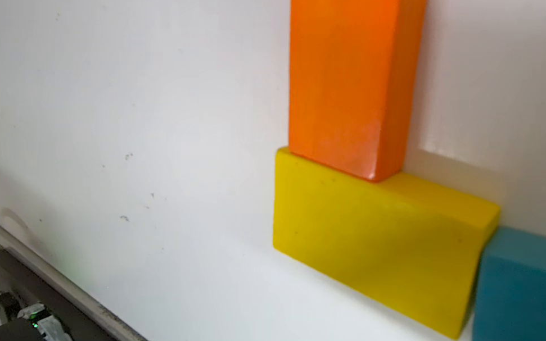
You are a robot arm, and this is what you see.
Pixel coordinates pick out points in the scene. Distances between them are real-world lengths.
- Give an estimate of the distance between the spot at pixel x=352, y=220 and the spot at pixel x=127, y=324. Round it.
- 0.19 metres
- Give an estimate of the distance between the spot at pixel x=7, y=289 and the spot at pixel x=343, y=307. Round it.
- 0.32 metres
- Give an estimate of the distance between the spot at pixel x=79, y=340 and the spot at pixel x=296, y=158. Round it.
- 0.23 metres
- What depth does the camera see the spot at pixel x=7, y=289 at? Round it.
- It's 0.35 metres away.
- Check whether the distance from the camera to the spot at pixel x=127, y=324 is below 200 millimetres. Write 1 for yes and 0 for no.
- 0
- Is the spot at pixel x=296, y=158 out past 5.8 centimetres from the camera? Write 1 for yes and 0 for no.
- 1
